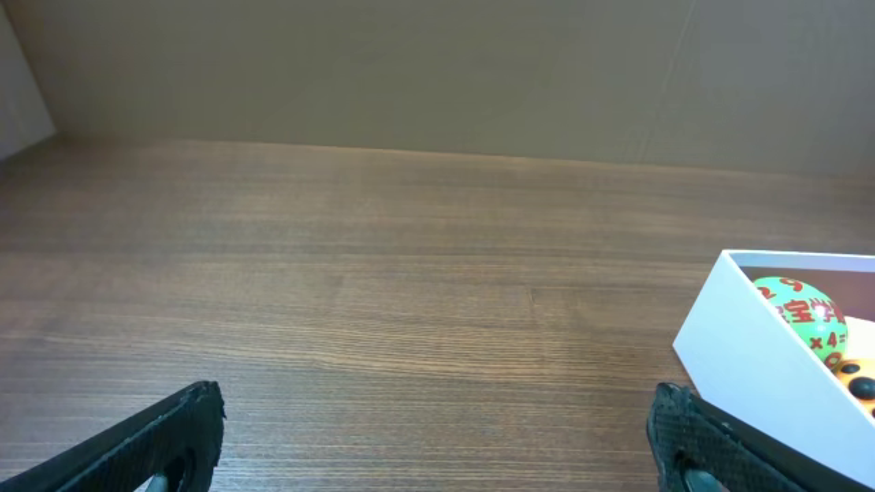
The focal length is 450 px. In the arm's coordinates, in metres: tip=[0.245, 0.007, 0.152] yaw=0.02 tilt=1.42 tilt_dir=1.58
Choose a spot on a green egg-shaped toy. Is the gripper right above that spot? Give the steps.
Green egg-shaped toy: pixel (807, 308)
Going straight down, the gripper lands: below the image
Offset right in the image ≈ 0.220 m
Offset up in the image ≈ 0.131 m
Image right, in the arm's axes = (cos(yaw), sin(yaw)) = (cos(0.02), sin(0.02)) = (1.000, 0.020)
Image up, in the arm's axes = (-sin(yaw), cos(yaw)) = (-0.020, 1.000)
Move = offset right * image right + offset up * image up = 0.220 * (1.000, 0.020) + 0.131 * (-0.020, 1.000) = (0.217, 0.135) m
Target = tip + move = (0.245, 0.007) + (0.217, 0.135) = (0.462, 0.142) m
Length of the move = sqrt(0.217^2 + 0.135^2) = 0.256 m
Lined up (within 0.02 m)? 0.256 >= 0.02, so no
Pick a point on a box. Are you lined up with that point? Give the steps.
Box: pixel (758, 373)
Going straight down, the gripper lands: below the image
Offset right in the image ≈ 0.186 m
Offset up in the image ≈ 0.103 m
Image right, in the arm's axes = (cos(yaw), sin(yaw)) = (cos(0.02), sin(0.02)) = (1.000, 0.020)
Image up, in the arm's axes = (-sin(yaw), cos(yaw)) = (-0.020, 1.000)
Move = offset right * image right + offset up * image up = 0.186 * (1.000, 0.020) + 0.103 * (-0.020, 1.000) = (0.184, 0.107) m
Target = tip + move = (0.245, 0.007) + (0.184, 0.107) = (0.429, 0.114) m
Length of the move = sqrt(0.184^2 + 0.107^2) = 0.213 m
Lined up (within 0.02 m)? 0.213 >= 0.02, so no
